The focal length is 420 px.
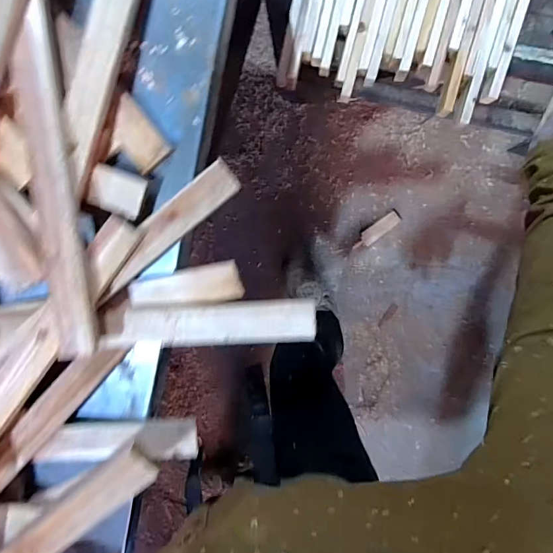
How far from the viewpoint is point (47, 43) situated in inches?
16.31

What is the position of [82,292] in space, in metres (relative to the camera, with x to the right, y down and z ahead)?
(-0.207, 0.016, 0.440)

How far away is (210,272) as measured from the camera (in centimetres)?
47.5

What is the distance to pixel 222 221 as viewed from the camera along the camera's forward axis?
120.0 centimetres

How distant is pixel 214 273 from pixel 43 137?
0.23m

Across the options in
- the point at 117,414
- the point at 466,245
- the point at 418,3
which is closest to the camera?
the point at 117,414

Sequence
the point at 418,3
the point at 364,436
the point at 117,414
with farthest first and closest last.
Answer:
the point at 364,436 > the point at 418,3 > the point at 117,414

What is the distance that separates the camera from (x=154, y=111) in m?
0.46

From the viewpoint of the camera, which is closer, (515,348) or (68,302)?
(515,348)

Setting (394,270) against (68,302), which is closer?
(68,302)

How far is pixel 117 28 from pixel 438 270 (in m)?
1.01

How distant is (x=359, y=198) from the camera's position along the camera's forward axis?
115.2 cm

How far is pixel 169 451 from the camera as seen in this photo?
1.687ft

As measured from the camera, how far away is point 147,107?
0.46 meters

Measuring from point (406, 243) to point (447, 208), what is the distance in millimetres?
145

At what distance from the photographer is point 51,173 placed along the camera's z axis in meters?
0.42

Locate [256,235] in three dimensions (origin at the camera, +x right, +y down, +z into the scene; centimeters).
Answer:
(-5.9, -12.0, 120.4)

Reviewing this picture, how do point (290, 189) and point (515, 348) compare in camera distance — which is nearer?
point (515, 348)

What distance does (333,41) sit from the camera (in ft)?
2.04

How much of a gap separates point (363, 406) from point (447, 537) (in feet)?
3.54

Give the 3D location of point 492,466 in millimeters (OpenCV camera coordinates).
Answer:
(128, 112, 260)

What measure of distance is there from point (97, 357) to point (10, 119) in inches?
11.05

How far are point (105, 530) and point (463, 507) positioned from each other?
1.605ft
